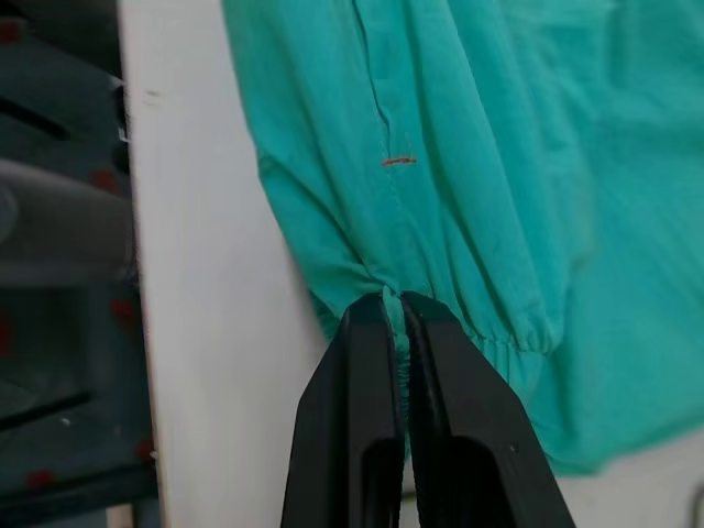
Q: Say the depth of the spot at pixel 72,354. Measure in millimetres.
A: 884 mm
Q: Which lies at a shorter distance from the camera: the spot at pixel 493,354 or the spot at pixel 261,376?
A: the spot at pixel 493,354
Q: Looking at this photo, what's the depth of the spot at pixel 184,123, in millimetres?
A: 185 mm
Q: The spot at pixel 482,166 — depth, in millimetres?
A: 114 mm
